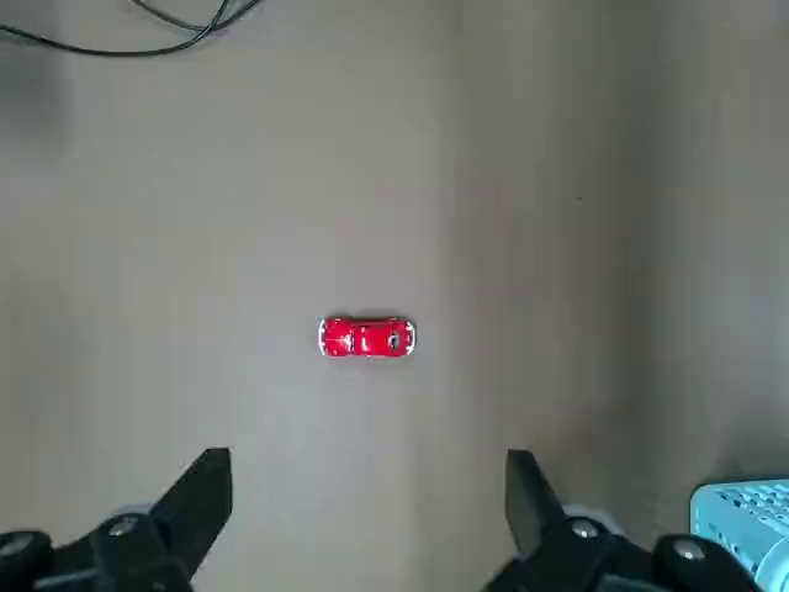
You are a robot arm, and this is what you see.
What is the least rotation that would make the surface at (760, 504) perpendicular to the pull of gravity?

84°

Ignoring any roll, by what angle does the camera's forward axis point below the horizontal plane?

85°

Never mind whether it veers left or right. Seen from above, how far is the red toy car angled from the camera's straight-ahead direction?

88°

